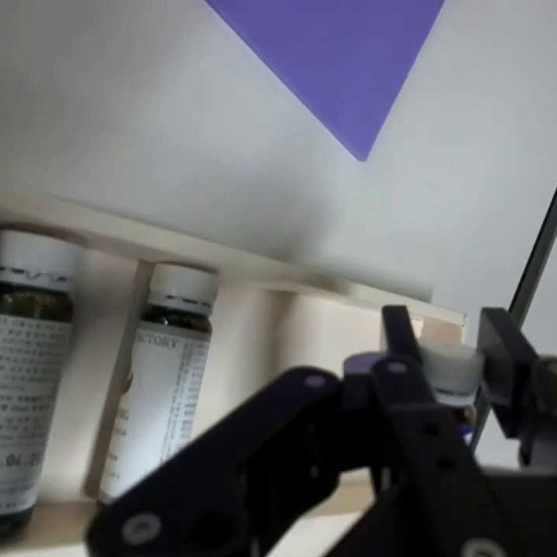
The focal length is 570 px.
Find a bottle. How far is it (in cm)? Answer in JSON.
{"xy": [153, 421], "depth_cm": 17.4}
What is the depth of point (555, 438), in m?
0.11
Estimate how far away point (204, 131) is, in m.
0.21
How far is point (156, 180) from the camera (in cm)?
19.7
